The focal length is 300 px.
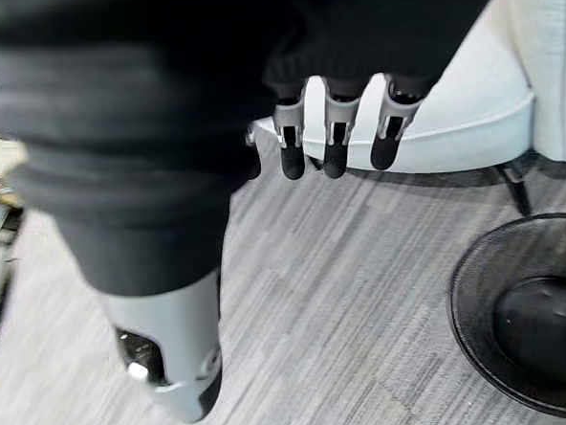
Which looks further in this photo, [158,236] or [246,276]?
[246,276]

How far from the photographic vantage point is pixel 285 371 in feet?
2.57

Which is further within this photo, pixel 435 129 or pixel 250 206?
pixel 250 206

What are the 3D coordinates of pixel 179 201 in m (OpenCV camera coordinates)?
(-0.017, -0.002, 0.050)

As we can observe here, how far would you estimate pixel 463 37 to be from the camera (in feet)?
0.22

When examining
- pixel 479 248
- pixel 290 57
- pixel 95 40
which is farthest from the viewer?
pixel 479 248

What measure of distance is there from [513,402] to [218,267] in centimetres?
69.9

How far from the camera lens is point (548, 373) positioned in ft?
1.54

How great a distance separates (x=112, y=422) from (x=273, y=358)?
36.26 inches

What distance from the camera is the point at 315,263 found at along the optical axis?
863mm

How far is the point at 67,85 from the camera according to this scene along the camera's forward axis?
1.72 inches

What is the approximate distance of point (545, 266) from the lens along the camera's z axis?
52.2 cm

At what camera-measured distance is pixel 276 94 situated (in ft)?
0.24

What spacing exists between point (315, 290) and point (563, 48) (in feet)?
2.21

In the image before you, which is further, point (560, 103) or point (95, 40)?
point (560, 103)

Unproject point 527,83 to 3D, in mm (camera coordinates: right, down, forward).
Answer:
(281, -147, 358)

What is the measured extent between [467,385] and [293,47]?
70.4 cm

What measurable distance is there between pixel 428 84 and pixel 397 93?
0.01 metres

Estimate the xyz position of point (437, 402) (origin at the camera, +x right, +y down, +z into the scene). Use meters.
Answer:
(0.302, 0.371, 0.567)

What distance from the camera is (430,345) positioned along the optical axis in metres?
0.61

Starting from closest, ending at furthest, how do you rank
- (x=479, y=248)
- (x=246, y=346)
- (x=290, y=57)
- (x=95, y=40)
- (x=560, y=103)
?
(x=95, y=40) → (x=290, y=57) → (x=560, y=103) → (x=479, y=248) → (x=246, y=346)

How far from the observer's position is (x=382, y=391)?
626mm

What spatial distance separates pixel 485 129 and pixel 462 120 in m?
0.03
